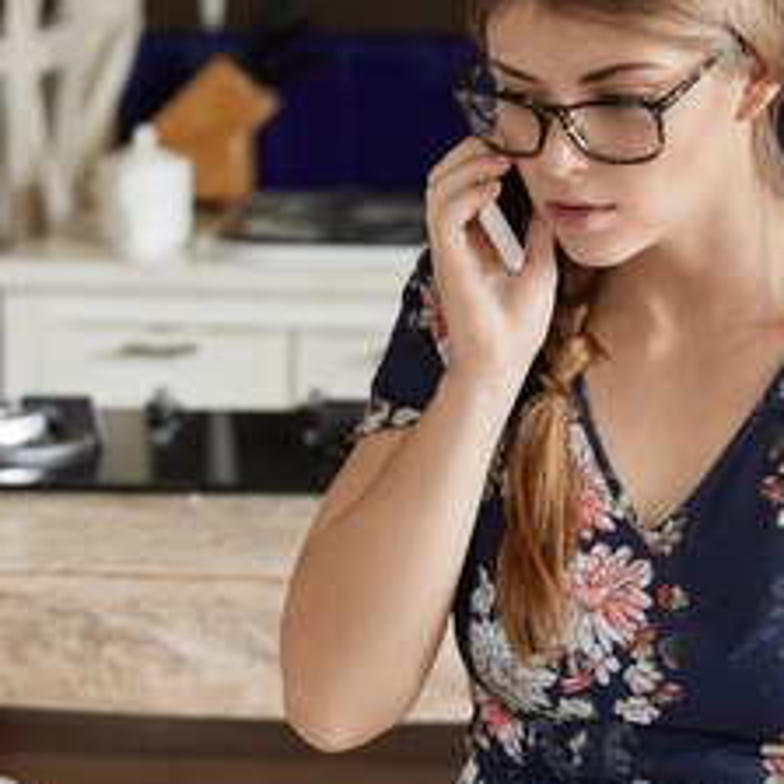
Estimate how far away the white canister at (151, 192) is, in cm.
459.0
